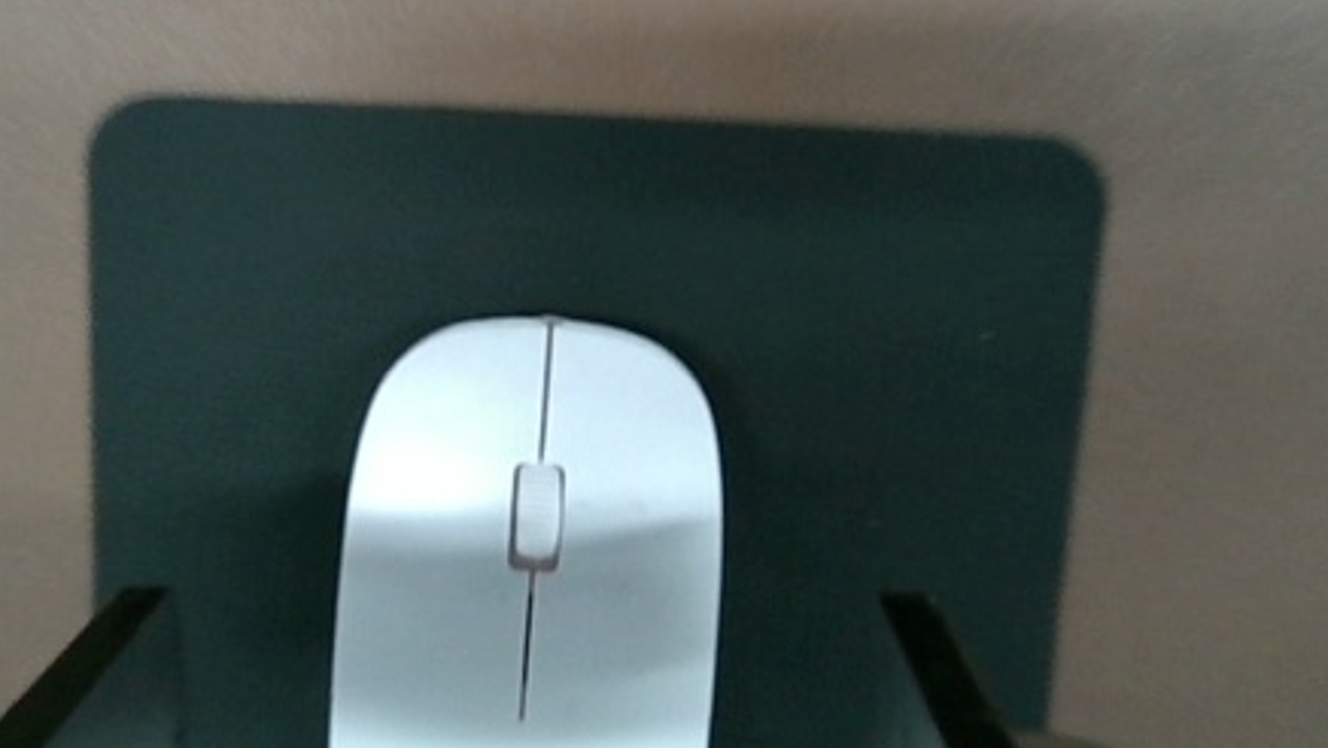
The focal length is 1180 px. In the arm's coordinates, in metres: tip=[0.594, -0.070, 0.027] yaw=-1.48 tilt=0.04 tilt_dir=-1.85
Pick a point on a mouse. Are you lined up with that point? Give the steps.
Mouse: at (533, 612)
Going straight down, the gripper lands at: (527, 629)
Error right in the image ~ 0.000 m
Error up in the image ~ 0.003 m
Image right, in the arm's axes = (cos(yaw), sin(yaw)) = (cos(-1.48), sin(-1.48)) = (0.091, -0.996)
Image up, in the arm's axes = (-sin(yaw), cos(yaw)) = (0.996, 0.091)
Move = error right * image right + error up * image up = 0.000 * (0.091, -0.996) + 0.003 * (0.996, 0.091) = (0.003, 0.000) m
Goal = tip + move = (0.594, -0.070) + (0.003, 0.000) = (0.597, -0.070) m
Distance to move = sqrt(0.003**2 + 0.000**2) = 0.003 m
Lined up (within 0.02 m)? 0.003 < 0.02, so yes
